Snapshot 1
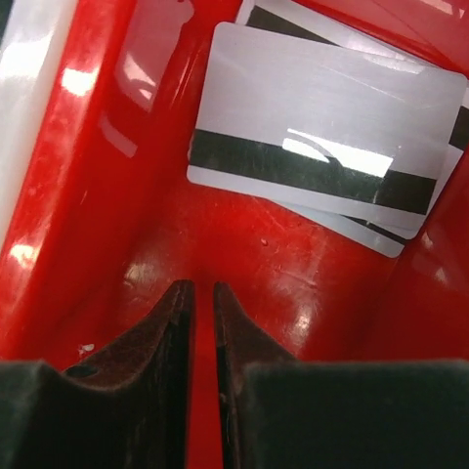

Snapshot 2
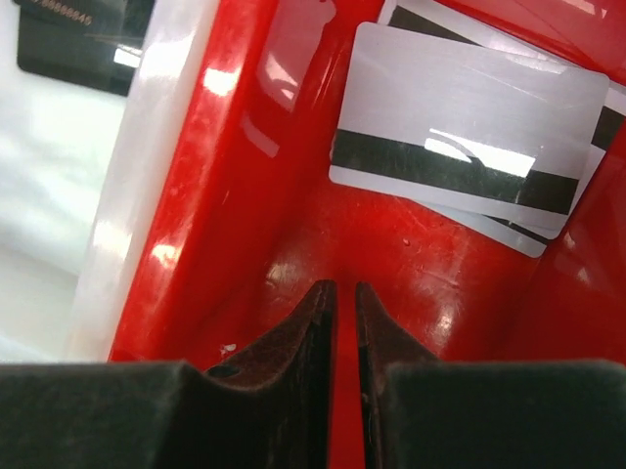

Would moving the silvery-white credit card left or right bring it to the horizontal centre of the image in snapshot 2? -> left
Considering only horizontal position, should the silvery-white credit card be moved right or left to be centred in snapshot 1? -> left
